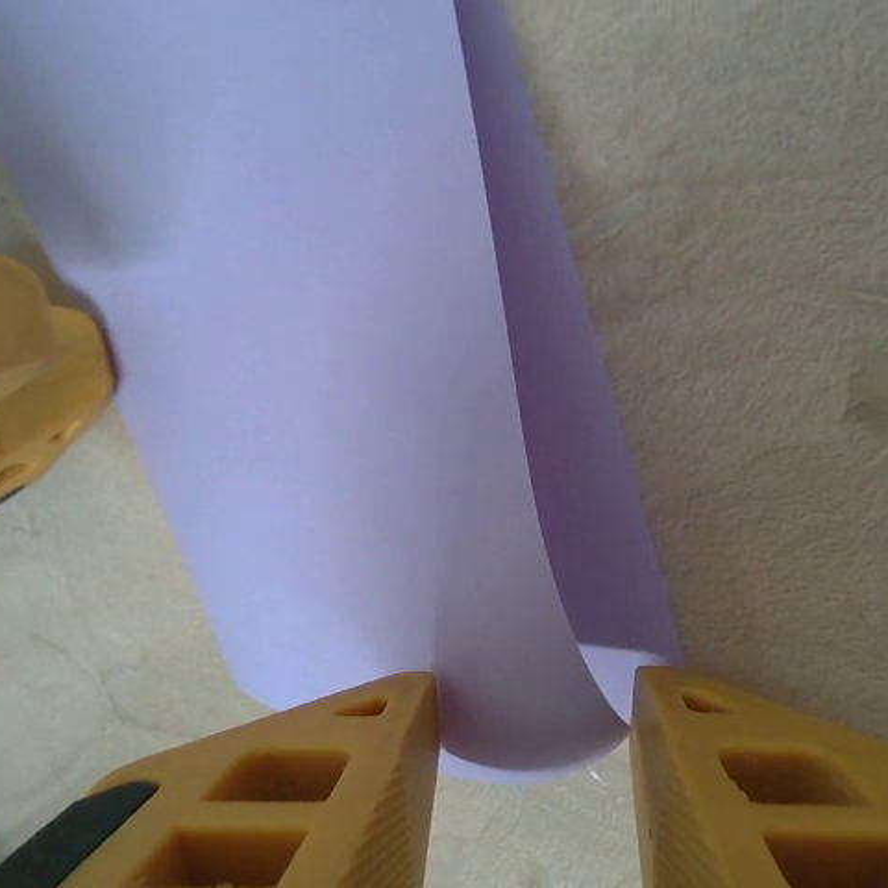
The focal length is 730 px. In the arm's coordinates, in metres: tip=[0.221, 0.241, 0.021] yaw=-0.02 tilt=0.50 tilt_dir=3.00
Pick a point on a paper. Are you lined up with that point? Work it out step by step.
Paper: pixel (317, 370)
Where the gripper would land: (567, 663)
Offset right in the picture ≈ -0.041 m
Offset up in the picture ≈ 0.036 m
Picture right, in the arm's axes = (cos(yaw), sin(yaw)) = (cos(-0.02), sin(-0.02)) = (1.000, -0.020)
Picture up, in the arm's axes = (-sin(yaw), cos(yaw)) = (0.020, 1.000)
Move = offset right × picture right + offset up × picture up = -0.041 × (1.000, -0.020) + 0.036 × (0.020, 1.000) = (-0.040, 0.037) m
Goal = tip + move = (0.221, 0.241) + (-0.040, 0.037) = (0.181, 0.278) m
Distance to move = √((-0.040)² + 0.037²) = 0.054 m
Lined up (within 0.02 m)? 0.054 ≥ 0.02, so no
